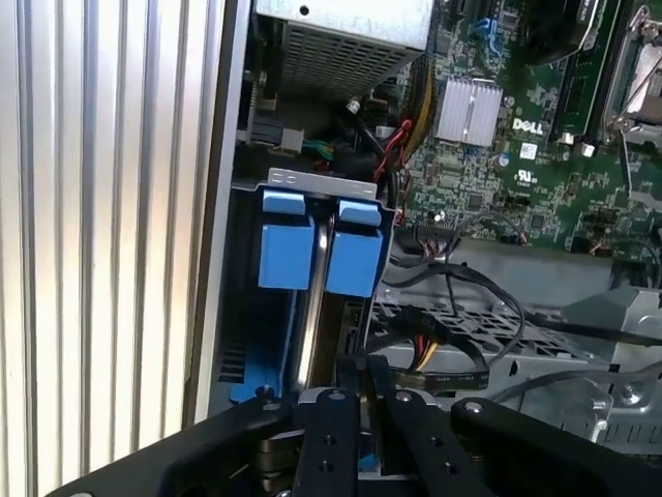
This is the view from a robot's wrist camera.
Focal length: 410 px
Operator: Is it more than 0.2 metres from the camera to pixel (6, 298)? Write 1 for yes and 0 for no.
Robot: 1
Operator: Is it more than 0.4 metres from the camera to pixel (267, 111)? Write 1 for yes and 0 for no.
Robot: 0
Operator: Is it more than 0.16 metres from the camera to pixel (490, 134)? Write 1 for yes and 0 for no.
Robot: 1
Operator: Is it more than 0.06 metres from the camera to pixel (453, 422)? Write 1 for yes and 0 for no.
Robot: 1
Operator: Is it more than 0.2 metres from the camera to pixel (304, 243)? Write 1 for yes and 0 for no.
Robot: 0
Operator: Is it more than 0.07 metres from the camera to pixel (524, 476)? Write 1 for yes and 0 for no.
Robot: 1
